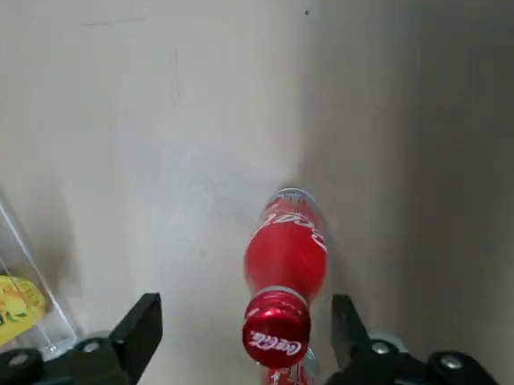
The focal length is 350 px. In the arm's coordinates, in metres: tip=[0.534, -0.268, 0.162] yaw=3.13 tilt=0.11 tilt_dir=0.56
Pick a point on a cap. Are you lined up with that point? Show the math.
Cap: pixel (276, 332)
Going straight down, the gripper lands at: (248, 305)
Gap right in the picture ≈ 0.014 m
Gap up in the picture ≈ -0.002 m
Picture right, in the arm's axes = (cos(yaw), sin(yaw)) = (cos(3.13), sin(3.13)) = (-1.000, 0.012)
Picture up, in the arm's axes = (-sin(yaw), cos(yaw)) = (-0.012, -1.000)
Move = gap right * picture right + gap up * picture up = 0.014 * (-1.000, 0.012) + (-0.002) * (-0.012, -1.000) = (-0.014, 0.002) m
New position = tip + move = (0.534, -0.268) + (-0.014, 0.002) = (0.520, -0.266) m
Distance to move = sqrt((-0.014)^2 + 0.002^2) = 0.014 m
Lined up (within 0.02 m)? 0.014 < 0.02, so yes
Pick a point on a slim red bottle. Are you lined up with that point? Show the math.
Slim red bottle: pixel (286, 254)
Going straight down, the gripper lands at: (248, 305)
Gap right in the picture ≈ 0.015 m
Gap up in the picture ≈ 0.014 m
Picture right, in the arm's axes = (cos(yaw), sin(yaw)) = (cos(3.13), sin(3.13)) = (-1.000, 0.012)
Picture up, in the arm's axes = (-sin(yaw), cos(yaw)) = (-0.012, -1.000)
Move = gap right * picture right + gap up * picture up = 0.015 * (-1.000, 0.012) + 0.014 * (-0.012, -1.000) = (-0.015, -0.014) m
New position = tip + move = (0.534, -0.268) + (-0.015, -0.014) = (0.519, -0.282) m
Distance to move = sqrt((-0.015)^2 + (-0.014)^2) = 0.021 m
Lined up (within 0.02 m)? 0.021 >= 0.02, so no
